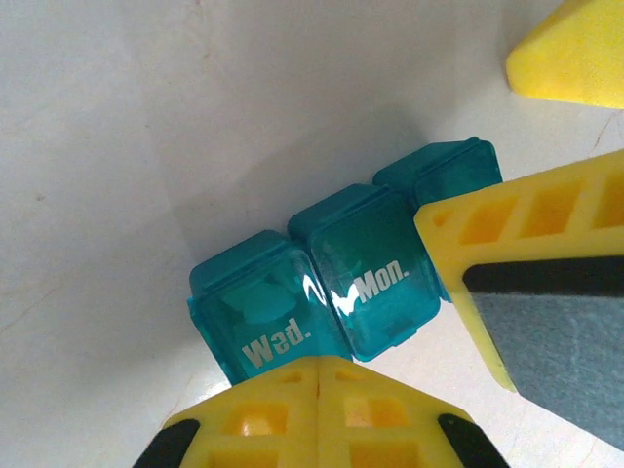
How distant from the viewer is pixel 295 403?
0.067m

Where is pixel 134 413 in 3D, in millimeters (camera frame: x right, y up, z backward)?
(-47, -48, -101)

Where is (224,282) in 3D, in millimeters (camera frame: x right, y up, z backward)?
(-19, -11, -83)

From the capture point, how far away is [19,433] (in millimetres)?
91

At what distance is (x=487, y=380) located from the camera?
151mm

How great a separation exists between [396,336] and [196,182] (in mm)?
65

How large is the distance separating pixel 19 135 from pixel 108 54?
1.00 inches

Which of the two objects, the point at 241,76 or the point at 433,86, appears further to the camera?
the point at 433,86

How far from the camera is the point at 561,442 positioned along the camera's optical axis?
0.594ft

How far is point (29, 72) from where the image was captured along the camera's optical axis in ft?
0.256

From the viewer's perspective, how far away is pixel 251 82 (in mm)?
95

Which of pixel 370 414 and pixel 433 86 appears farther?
pixel 433 86

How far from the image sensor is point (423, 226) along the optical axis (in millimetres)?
85

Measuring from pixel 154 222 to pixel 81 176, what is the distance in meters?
0.019

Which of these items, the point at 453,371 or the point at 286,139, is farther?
the point at 453,371

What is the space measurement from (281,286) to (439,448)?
44 millimetres

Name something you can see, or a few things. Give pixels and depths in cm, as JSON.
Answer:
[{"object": "containers", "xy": [375, 259], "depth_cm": 9.3}]

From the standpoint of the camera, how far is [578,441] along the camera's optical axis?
0.613 ft
